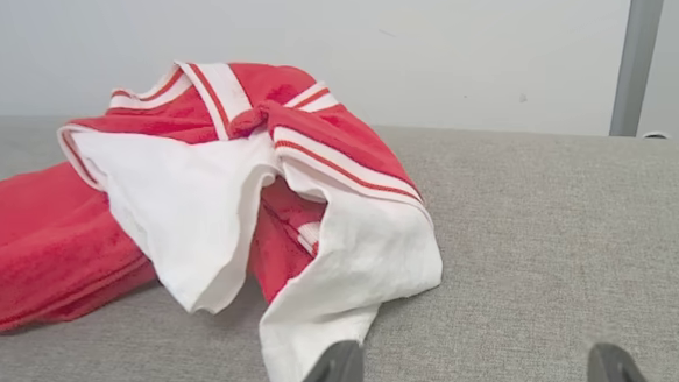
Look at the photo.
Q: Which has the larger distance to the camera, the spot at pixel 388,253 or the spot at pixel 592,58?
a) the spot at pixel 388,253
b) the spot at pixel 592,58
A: b
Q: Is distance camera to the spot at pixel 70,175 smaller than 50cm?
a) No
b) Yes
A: b
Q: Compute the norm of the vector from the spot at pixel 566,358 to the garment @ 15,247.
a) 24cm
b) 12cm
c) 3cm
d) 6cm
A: a
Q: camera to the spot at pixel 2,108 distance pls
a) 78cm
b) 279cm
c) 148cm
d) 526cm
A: a
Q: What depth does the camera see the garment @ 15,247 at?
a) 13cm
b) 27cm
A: b
